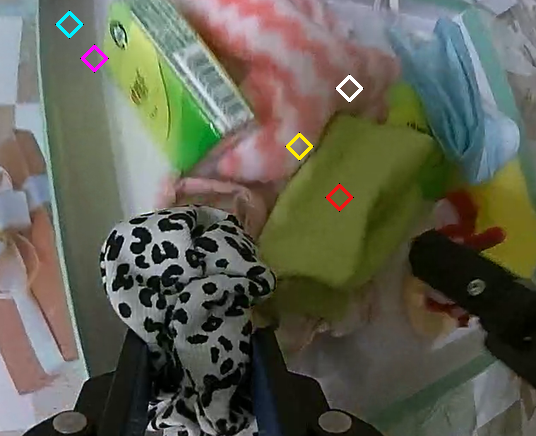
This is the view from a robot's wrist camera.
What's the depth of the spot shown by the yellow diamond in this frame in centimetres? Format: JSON {"value_cm": 15.9}
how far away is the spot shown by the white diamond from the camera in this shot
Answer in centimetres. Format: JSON {"value_cm": 16.1}
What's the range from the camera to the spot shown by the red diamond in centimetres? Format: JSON {"value_cm": 16.0}
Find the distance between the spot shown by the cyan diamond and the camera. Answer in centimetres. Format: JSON {"value_cm": 16.7}
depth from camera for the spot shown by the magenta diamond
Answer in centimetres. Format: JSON {"value_cm": 16.9}
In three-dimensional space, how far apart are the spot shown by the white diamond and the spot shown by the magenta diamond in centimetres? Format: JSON {"value_cm": 10.8}
